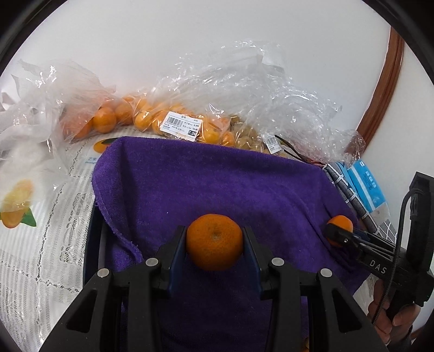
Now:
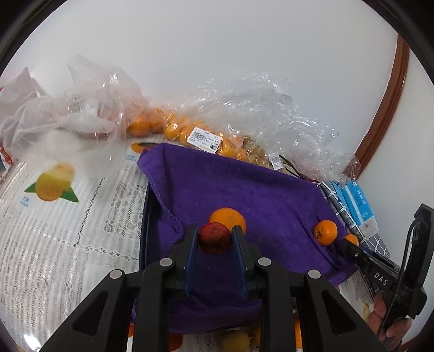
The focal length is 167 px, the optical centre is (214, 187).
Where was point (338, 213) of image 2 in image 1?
[348, 201]
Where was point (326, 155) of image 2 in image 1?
[328, 132]
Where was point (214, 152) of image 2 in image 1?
[194, 138]
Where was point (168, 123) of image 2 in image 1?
[137, 111]
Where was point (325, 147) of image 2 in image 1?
[327, 123]
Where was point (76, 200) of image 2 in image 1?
[34, 224]
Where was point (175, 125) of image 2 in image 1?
[146, 112]
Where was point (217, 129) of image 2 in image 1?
[196, 111]
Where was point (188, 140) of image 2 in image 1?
[161, 128]
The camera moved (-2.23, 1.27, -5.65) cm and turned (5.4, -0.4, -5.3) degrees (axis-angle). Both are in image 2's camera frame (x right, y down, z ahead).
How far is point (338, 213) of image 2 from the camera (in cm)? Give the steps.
Match in image 1: (348, 201)
Lens distortion: too large to triangulate
Depth ≈ 28.3 cm
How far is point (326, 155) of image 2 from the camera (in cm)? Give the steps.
Match in image 1: (328, 132)
Lens distortion: too large to triangulate
Depth ≈ 47.4 cm
